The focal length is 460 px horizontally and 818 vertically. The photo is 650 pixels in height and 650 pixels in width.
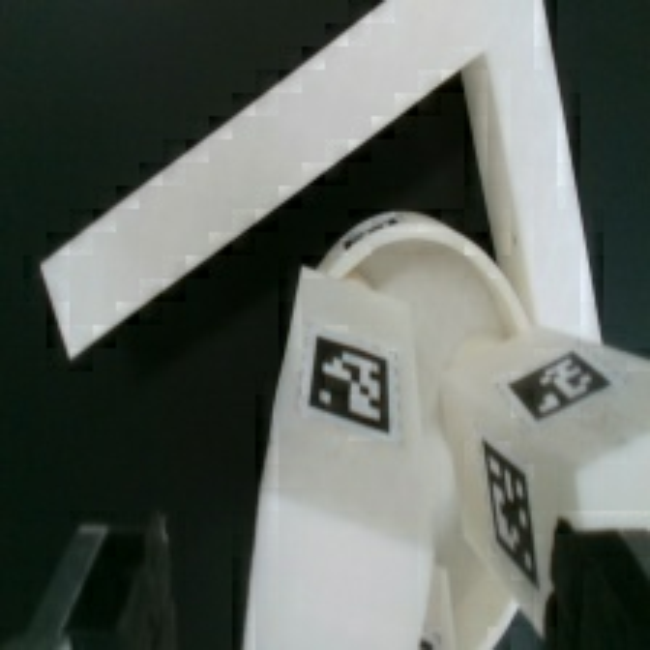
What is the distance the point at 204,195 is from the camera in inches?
6.00

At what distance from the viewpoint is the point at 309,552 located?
0.091m

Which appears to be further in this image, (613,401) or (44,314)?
(44,314)

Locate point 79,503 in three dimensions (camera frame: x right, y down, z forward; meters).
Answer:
(-0.107, 0.044, 0.197)

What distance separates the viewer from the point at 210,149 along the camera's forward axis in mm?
151

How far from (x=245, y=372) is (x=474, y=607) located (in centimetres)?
10.4

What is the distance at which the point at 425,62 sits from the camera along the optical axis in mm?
149

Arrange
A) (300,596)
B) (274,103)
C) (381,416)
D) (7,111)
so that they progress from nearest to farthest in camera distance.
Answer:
(300,596) < (381,416) < (274,103) < (7,111)

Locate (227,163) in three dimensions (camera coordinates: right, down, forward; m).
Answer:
(-0.034, -0.029, 0.151)

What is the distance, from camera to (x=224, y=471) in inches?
7.72

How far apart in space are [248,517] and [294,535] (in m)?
0.114

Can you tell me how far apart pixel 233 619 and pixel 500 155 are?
0.505ft

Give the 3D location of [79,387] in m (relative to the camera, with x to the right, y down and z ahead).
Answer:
(-0.104, 0.016, 0.191)

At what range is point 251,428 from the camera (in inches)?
7.64

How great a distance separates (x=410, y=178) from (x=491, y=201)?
0.102ft

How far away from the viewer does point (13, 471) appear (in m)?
0.194

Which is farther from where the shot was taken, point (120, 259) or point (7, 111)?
point (7, 111)

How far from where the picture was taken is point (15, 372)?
0.190 metres

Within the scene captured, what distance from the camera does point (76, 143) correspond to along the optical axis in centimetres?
18.0

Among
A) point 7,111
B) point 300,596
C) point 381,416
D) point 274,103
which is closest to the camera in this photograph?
point 300,596

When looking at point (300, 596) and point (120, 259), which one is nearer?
point (300, 596)

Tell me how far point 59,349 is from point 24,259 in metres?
0.024
